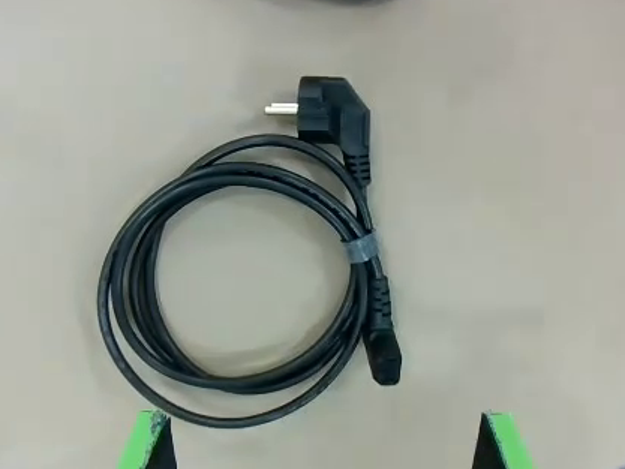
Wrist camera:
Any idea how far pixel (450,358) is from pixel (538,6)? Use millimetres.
About 245 mm, straight-line.
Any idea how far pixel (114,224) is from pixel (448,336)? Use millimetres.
About 214 mm, straight-line.
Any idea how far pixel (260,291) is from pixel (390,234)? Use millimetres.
About 84 mm, straight-line.
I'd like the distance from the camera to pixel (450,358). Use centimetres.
I'd say 33.2 cm.
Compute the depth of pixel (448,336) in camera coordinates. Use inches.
It's about 13.0 in away.
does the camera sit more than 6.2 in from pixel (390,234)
Yes.
